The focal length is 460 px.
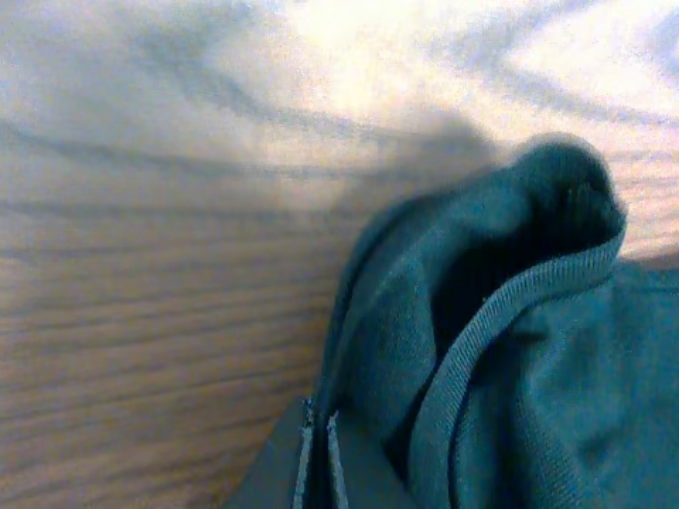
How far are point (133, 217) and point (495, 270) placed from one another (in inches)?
4.11

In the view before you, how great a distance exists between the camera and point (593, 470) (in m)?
0.138

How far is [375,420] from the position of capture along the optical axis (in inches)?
4.51

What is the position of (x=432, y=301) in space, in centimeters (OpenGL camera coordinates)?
(2.4, -1.3, -12.4)

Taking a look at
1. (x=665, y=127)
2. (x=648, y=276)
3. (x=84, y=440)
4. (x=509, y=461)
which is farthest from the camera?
(x=665, y=127)

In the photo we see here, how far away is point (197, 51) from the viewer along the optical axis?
144mm

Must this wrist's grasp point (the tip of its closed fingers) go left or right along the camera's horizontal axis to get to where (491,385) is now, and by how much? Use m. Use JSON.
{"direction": "right", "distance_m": 0.049}

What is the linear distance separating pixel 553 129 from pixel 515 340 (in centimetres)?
8.9

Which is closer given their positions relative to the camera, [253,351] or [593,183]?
[253,351]

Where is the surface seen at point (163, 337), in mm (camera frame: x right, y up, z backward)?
(-46, -22, -118)

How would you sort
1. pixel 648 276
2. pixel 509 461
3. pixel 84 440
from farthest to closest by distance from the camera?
pixel 648 276 > pixel 509 461 > pixel 84 440

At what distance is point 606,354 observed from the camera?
14.9cm

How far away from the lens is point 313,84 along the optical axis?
15.3cm

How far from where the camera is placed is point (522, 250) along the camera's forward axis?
0.462 feet

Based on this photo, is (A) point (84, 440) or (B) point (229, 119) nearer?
(A) point (84, 440)

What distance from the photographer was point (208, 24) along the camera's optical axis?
148 mm

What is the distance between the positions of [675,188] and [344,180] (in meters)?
0.136

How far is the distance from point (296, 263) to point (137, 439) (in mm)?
61

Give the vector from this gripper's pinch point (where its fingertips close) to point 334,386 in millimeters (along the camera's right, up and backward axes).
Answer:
(5, 1, -18)

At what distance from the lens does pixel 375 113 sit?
0.156m

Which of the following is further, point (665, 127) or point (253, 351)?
point (665, 127)

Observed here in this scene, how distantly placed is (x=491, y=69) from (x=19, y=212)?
0.542ft

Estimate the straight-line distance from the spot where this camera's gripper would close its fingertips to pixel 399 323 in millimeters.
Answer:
35

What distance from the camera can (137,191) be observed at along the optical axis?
0.126m

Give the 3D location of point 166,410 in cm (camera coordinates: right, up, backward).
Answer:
(-4.4, -4.0, -11.3)

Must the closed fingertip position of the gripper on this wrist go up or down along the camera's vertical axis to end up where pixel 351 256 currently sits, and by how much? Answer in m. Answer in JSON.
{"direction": "up", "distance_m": 0.033}

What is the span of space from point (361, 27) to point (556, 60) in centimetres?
8.2
